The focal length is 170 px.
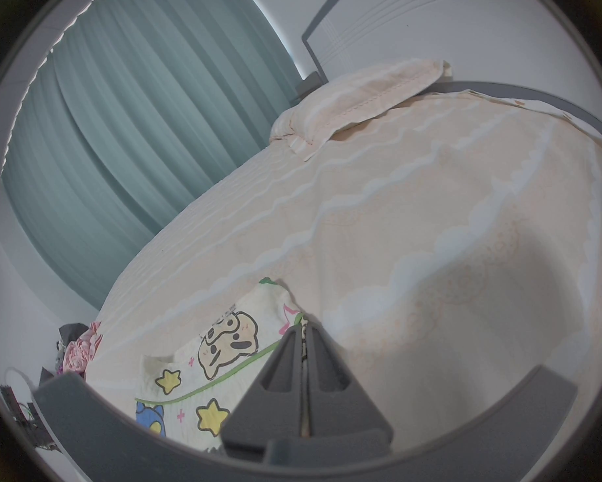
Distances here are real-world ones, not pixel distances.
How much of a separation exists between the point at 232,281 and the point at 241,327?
0.178 feet

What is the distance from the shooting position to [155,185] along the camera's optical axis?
3.106 ft

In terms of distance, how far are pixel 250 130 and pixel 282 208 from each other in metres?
1.136

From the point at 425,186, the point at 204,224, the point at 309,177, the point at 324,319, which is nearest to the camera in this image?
the point at 324,319

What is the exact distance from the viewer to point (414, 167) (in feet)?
0.398

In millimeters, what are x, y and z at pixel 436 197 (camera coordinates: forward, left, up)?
(91, -89, 28)

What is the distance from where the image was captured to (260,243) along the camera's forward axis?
15.4 centimetres

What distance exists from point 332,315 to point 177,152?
1.340m

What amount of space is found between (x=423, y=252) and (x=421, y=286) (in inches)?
0.76

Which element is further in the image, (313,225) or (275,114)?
(275,114)

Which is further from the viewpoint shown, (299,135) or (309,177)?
(299,135)

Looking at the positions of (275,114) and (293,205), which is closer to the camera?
(293,205)

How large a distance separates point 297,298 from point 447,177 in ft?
0.444

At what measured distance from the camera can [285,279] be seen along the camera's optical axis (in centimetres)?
10.8

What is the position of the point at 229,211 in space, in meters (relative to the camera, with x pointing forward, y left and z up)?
(0.281, 0.125, 0.052)

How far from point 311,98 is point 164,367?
46.6 centimetres

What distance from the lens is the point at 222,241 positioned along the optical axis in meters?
0.203

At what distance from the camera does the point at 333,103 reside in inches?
10.24

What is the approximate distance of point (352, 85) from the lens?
0.834 ft

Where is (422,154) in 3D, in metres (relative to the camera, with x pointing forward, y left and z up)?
(0.129, -0.116, 0.081)

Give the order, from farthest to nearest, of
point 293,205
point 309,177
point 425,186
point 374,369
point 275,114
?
point 275,114 > point 309,177 > point 293,205 > point 425,186 > point 374,369

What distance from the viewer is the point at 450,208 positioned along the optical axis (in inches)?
3.18

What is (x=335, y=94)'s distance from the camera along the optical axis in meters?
0.260
